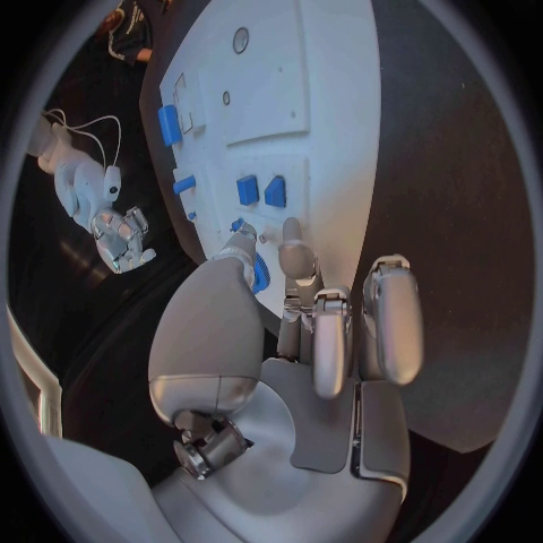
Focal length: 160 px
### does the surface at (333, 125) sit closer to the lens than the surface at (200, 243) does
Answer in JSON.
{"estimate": true}

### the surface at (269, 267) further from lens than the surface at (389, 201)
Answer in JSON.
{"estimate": true}

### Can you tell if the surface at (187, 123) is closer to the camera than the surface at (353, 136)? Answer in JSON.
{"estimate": false}

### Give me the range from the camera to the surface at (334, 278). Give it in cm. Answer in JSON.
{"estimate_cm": 15.0}

